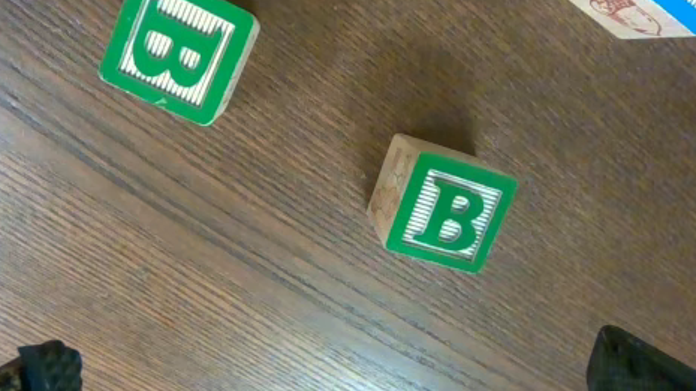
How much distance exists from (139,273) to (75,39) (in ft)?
0.254

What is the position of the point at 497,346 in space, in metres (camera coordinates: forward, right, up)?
(0.188, 0.057, -0.057)

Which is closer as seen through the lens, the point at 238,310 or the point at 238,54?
the point at 238,54

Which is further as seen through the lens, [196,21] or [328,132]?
[328,132]

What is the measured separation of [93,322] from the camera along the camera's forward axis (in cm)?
16.5

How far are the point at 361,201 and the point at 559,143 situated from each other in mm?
70

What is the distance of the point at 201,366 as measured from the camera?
175 millimetres

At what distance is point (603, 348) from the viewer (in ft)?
0.288

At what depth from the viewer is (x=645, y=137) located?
0.172 metres

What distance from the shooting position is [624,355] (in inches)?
3.26

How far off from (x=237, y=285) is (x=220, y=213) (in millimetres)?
27

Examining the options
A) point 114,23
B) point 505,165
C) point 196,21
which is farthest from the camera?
point 505,165

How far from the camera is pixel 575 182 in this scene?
173 mm

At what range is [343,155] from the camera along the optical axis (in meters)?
0.160

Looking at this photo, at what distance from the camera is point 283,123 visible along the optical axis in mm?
155

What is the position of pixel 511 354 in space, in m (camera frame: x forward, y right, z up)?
(0.189, 0.062, -0.061)

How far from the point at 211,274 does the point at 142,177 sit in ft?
0.132

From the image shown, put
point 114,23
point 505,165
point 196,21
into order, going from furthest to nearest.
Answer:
point 505,165 > point 114,23 > point 196,21

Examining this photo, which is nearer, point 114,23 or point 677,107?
point 114,23

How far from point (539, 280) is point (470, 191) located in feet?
0.218

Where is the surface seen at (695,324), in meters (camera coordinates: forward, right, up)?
(0.196, 0.135, -0.050)

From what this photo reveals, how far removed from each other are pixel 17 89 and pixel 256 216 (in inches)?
3.28

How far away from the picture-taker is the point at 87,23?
140 millimetres
